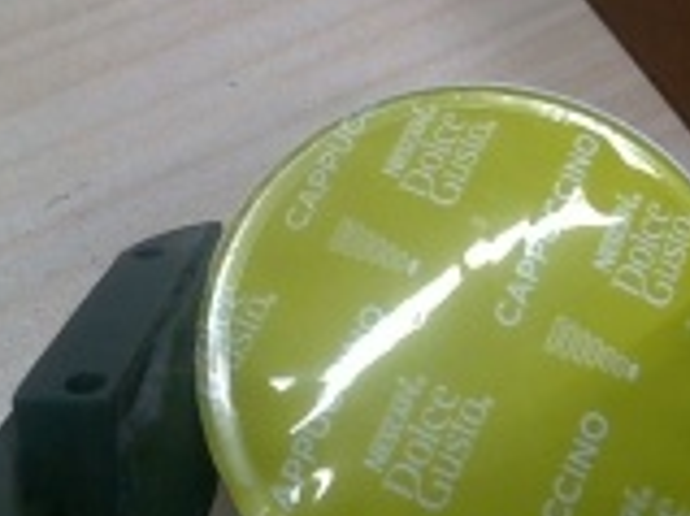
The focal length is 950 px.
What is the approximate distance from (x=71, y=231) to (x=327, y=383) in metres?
0.057

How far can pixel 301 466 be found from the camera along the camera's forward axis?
81 millimetres

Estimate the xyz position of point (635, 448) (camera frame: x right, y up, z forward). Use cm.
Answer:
(2.5, -1.6, 7.9)

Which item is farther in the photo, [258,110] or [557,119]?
[258,110]

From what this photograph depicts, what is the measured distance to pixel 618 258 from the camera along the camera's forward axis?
8.3cm

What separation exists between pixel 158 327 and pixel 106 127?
0.059 m

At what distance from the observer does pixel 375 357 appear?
0.269ft

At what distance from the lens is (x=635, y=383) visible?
0.081 meters

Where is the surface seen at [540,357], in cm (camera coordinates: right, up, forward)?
(1.7, -0.9, 8.1)

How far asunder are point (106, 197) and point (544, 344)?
7.0 cm

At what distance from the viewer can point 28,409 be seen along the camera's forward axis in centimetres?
7.0

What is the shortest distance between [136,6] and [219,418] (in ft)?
0.259

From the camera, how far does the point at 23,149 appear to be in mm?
129

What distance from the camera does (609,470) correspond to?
79 mm

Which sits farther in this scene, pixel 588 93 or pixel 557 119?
pixel 588 93

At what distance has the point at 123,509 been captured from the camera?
0.070m

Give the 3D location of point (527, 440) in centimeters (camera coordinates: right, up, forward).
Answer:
(1.5, -1.5, 7.9)

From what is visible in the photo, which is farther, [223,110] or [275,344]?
[223,110]

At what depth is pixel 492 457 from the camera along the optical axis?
0.260 feet

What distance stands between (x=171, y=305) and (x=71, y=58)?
65mm
